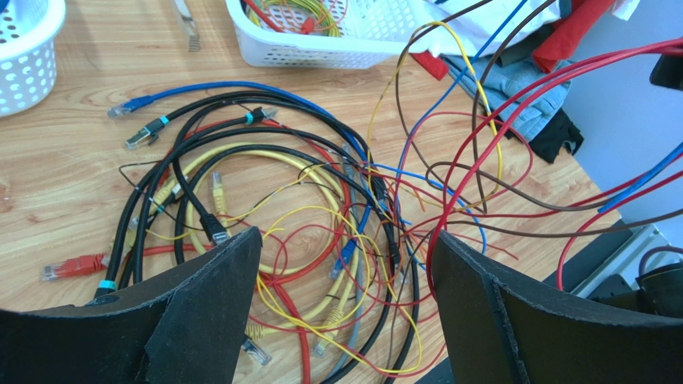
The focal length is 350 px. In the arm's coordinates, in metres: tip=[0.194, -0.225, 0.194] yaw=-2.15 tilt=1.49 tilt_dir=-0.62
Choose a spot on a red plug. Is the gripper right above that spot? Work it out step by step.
Red plug: at (81, 265)
Where the gripper would land: (266, 329)
Gap right in the picture ≈ -0.141 m
Gap up in the picture ≈ 0.030 m
Picture right, in the arm's axes = (cos(yaw), sin(yaw)) = (cos(-2.15), sin(-2.15)) = (-0.547, -0.837)
Picture up, in the arm's axes = (-sin(yaw), cos(yaw)) = (0.837, -0.547)
Move = gap right × picture right + gap up × picture up = -0.141 × (-0.547, -0.837) + 0.030 × (0.837, -0.547) = (0.102, 0.102) m
New position = tip + move = (0.194, -0.225) + (0.102, 0.102) = (0.296, -0.123) m
Length of the move = √(0.102² + 0.102²) = 0.144 m
Lined up (within 0.02 m)? 0.144 ≥ 0.02, so no
